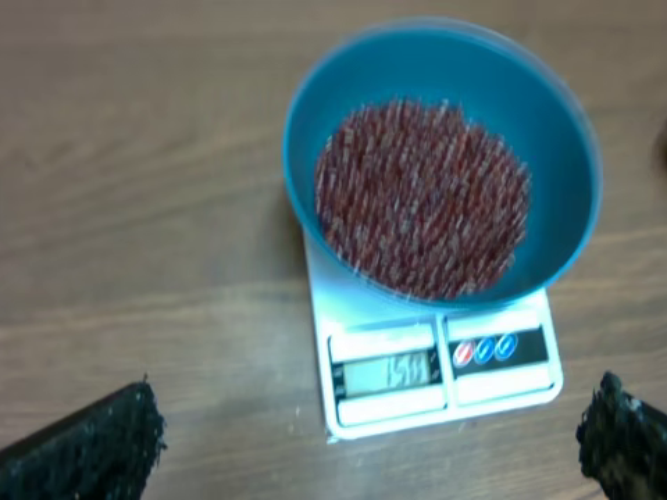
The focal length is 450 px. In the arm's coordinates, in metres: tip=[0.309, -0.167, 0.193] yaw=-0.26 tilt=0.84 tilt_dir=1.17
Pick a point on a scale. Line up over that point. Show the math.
Scale: at (425, 365)
Spot straight below the gripper: (330, 420)
Gap right in the image: about 0.057 m
Gap up in the image: about 0.033 m
Image right, in the arm's axes = (cos(yaw), sin(yaw)) = (cos(-0.26), sin(-0.26)) = (0.966, -0.257)
Image up, in the arm's axes = (-sin(yaw), cos(yaw)) = (0.257, 0.966)
Move = gap right * image right + gap up * image up = 0.057 * (0.966, -0.257) + 0.033 * (0.257, 0.966) = (0.064, 0.017) m
New position = tip + move = (0.309, -0.167) + (0.064, 0.017) = (0.373, -0.150) m
Length of the move = sqrt(0.064^2 + 0.017^2) = 0.066 m
Lined up to begin with (within 0.02 m)? 0.066 >= 0.02, so no
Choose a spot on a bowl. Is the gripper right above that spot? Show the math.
Bowl: at (425, 60)
Spot straight below the gripper: (330, 420)
Gap right in the image: about 0.044 m
Gap up in the image: about 0.206 m
Image right, in the arm's axes = (cos(yaw), sin(yaw)) = (cos(-0.26), sin(-0.26)) = (0.966, -0.257)
Image up, in the arm's axes = (-sin(yaw), cos(yaw)) = (0.257, 0.966)
Move = gap right * image right + gap up * image up = 0.044 * (0.966, -0.257) + 0.206 * (0.257, 0.966) = (0.095, 0.188) m
New position = tip + move = (0.309, -0.167) + (0.095, 0.188) = (0.404, 0.021) m
Length of the move = sqrt(0.095^2 + 0.188^2) = 0.211 m
Lined up (within 0.02 m)? 0.211 >= 0.02, so no
